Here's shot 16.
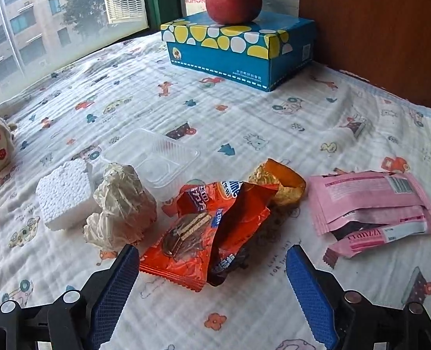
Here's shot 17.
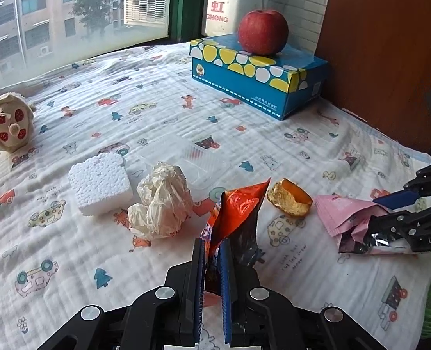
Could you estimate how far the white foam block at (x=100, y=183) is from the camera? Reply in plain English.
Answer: Its depth is about 8.4 inches.
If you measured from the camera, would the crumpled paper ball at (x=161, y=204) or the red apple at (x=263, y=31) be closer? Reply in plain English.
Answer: Going with the crumpled paper ball.
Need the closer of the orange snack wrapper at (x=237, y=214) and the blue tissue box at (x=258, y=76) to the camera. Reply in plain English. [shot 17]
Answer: The orange snack wrapper is closer to the camera.
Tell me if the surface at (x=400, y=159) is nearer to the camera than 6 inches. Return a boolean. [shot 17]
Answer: false
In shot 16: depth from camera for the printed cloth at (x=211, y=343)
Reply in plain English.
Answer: The printed cloth at (x=211, y=343) sits about 4.9 inches away.
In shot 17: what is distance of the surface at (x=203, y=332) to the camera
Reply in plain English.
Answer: It's 5.9 inches away.
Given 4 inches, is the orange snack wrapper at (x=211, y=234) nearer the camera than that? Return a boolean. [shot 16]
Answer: false
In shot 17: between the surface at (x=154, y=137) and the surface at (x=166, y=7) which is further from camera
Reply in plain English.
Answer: The more distant is the surface at (x=166, y=7).
